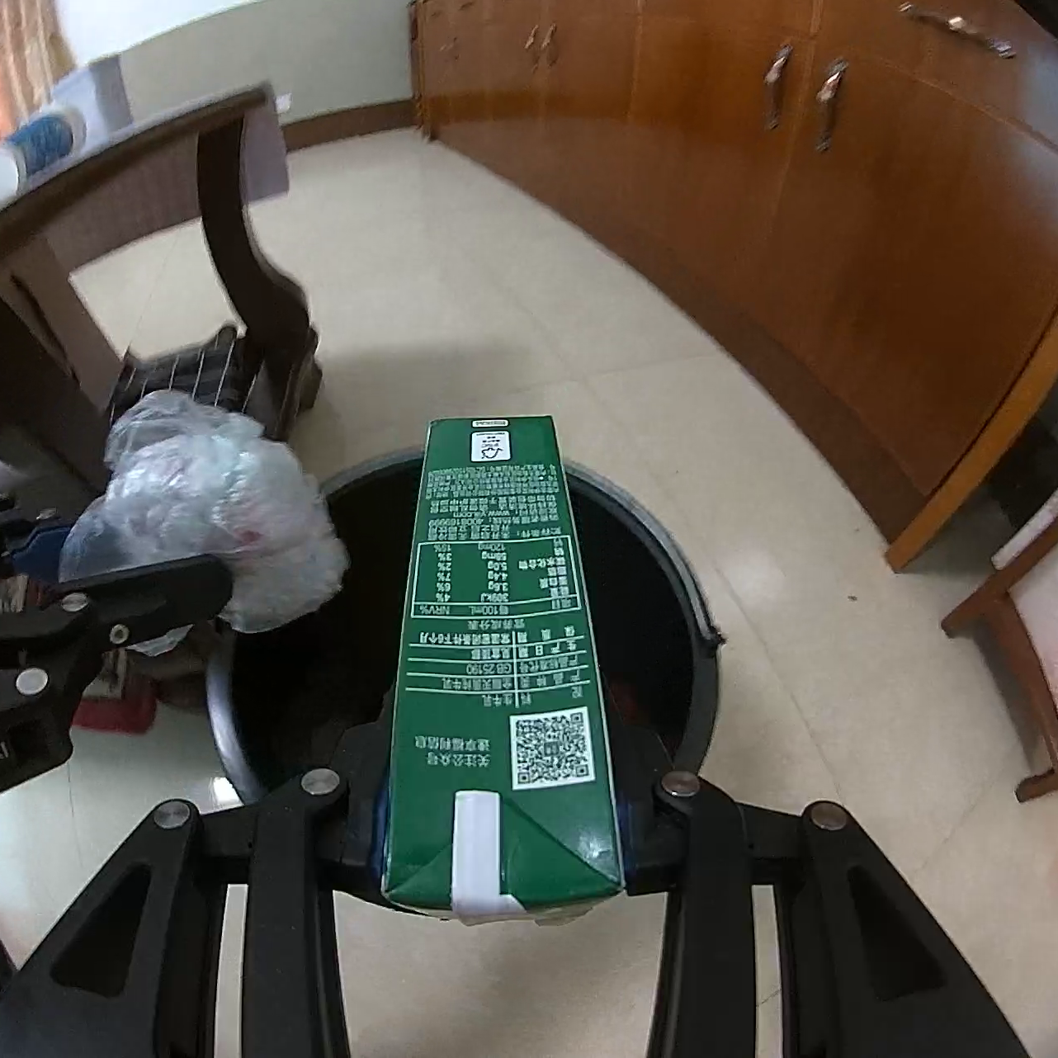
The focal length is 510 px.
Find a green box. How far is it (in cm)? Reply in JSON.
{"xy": [502, 795], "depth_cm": 7.5}
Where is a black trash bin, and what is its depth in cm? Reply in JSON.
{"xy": [286, 691], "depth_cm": 27.1}
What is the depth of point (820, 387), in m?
0.560
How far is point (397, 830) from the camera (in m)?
0.071
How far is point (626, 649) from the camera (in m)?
0.310
